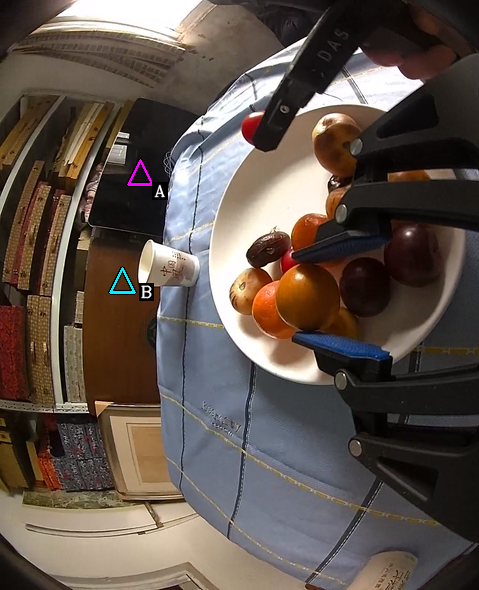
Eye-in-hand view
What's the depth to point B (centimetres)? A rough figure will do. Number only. 102
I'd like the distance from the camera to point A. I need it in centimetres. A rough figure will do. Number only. 99
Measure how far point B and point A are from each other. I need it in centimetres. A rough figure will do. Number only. 58
